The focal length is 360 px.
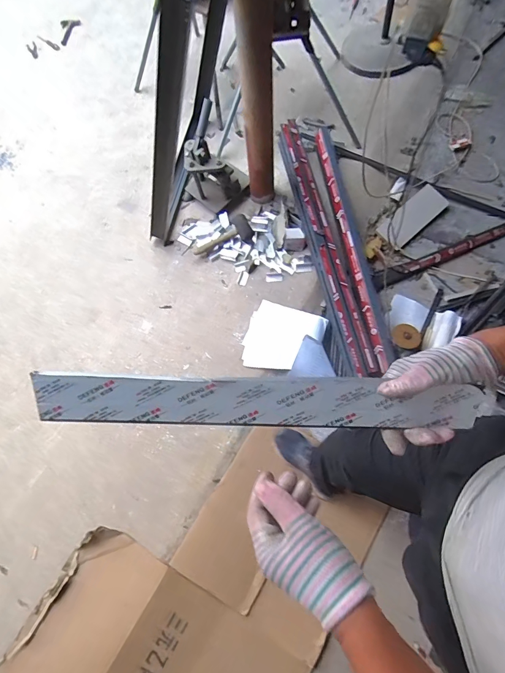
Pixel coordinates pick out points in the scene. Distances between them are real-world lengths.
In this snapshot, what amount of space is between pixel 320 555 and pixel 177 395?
0.21 metres

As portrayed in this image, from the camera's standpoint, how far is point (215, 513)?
3.959ft

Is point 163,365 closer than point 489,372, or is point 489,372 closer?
point 489,372

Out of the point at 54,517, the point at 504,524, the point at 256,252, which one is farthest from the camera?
the point at 256,252

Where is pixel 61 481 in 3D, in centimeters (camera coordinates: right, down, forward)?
(-67.9, 51.5, 128.3)

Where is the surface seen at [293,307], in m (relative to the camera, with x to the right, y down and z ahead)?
(0.167, -0.115, 1.458)

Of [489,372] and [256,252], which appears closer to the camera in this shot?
[489,372]

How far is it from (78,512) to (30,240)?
125.0 centimetres

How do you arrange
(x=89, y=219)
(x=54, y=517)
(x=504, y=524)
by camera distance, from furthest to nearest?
1. (x=89, y=219)
2. (x=54, y=517)
3. (x=504, y=524)

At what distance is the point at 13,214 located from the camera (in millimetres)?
1765

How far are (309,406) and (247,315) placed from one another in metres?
1.06

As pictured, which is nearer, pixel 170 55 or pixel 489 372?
pixel 489 372

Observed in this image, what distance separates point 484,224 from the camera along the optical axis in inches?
65.61

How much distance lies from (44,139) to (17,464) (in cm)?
168.7

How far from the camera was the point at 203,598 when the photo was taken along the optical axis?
1.14 metres

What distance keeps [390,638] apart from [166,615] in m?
1.09

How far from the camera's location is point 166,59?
86.3 cm

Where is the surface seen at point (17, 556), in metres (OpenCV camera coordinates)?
(-0.780, 0.731, 1.197)

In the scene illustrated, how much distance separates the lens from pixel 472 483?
1.511ft

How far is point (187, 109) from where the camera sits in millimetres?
1946

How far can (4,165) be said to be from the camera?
187.3 centimetres

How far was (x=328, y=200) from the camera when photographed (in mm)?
1587

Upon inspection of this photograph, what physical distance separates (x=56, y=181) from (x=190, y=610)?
198.6 centimetres
